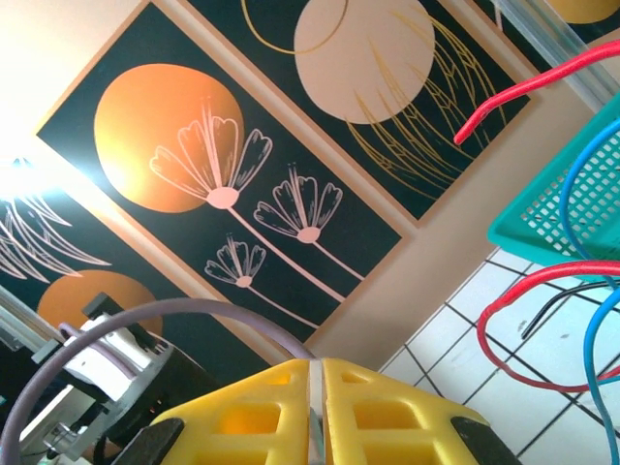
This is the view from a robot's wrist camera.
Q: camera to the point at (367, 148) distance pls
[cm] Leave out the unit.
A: 70.0
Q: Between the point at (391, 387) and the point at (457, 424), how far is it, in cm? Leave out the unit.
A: 1.5
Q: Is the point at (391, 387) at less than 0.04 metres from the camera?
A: No.
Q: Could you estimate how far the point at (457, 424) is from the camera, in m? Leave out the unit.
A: 0.061
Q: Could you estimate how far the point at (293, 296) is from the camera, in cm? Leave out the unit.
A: 72.2
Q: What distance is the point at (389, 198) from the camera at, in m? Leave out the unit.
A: 0.712
